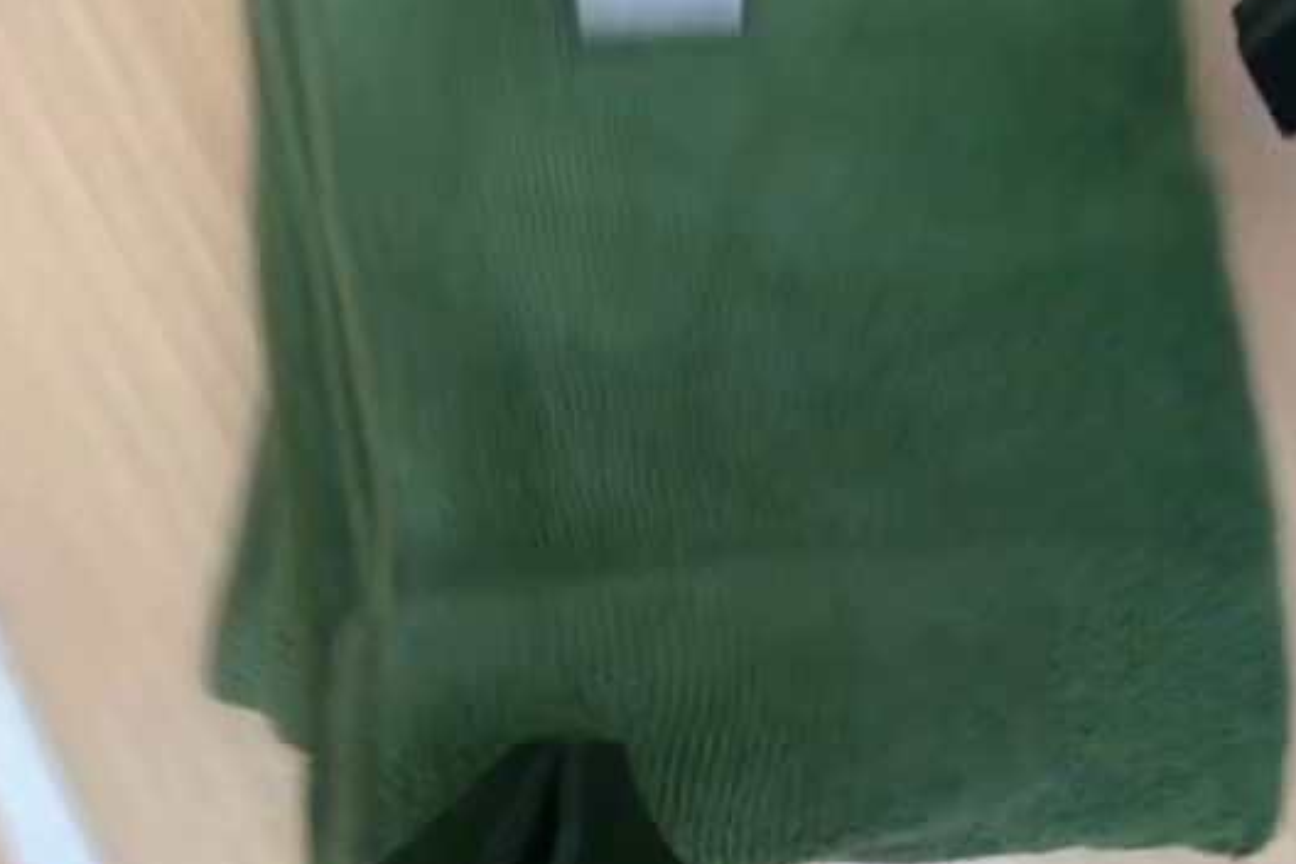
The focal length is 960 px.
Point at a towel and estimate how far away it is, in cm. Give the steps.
Pixel: (776, 447)
Endpoints: (263, 428), (1257, 428)
Apparent span = 1257 - 263 = 994 px
Actual span ≈ 20.5 cm
Distance from the camera = focal length × actual span / apparent span = 960 × 20.5 / 994 = 19.8 cm
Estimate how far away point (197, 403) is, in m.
0.188
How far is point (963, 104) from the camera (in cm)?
20.1
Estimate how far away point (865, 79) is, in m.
0.198
